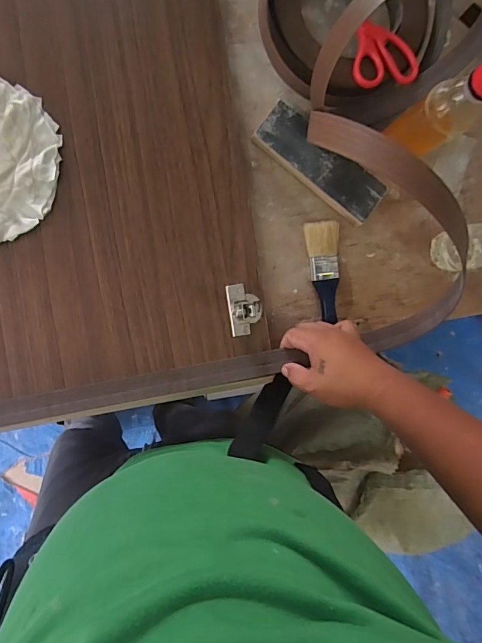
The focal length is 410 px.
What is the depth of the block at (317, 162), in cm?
50.7
